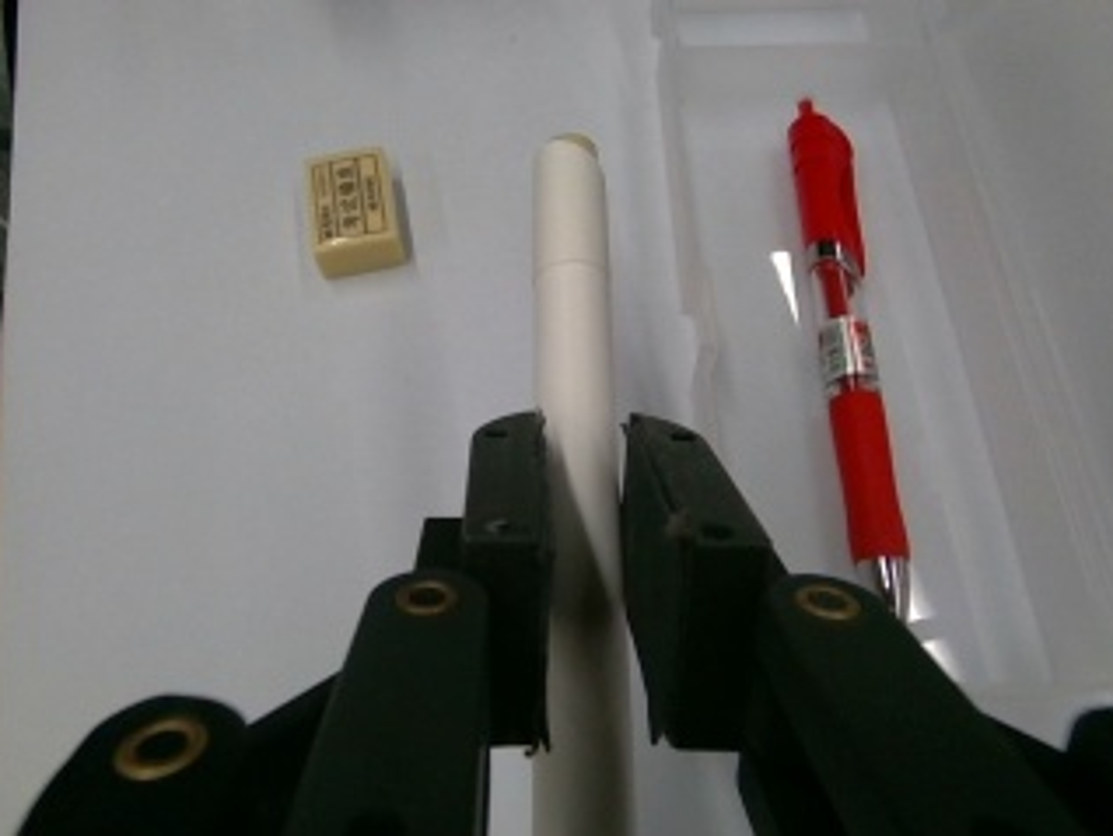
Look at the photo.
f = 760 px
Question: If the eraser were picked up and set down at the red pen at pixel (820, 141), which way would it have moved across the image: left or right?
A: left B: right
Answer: B

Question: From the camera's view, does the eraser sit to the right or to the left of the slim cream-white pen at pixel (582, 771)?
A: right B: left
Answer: B

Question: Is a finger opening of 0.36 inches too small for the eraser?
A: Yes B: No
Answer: A

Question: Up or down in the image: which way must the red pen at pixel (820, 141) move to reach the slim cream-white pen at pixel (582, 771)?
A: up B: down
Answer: B

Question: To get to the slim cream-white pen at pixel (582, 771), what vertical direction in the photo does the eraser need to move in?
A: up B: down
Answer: B

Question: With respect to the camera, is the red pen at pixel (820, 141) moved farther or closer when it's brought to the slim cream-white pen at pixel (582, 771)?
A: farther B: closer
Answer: B

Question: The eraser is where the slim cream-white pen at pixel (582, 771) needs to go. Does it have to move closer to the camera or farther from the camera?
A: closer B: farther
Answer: B

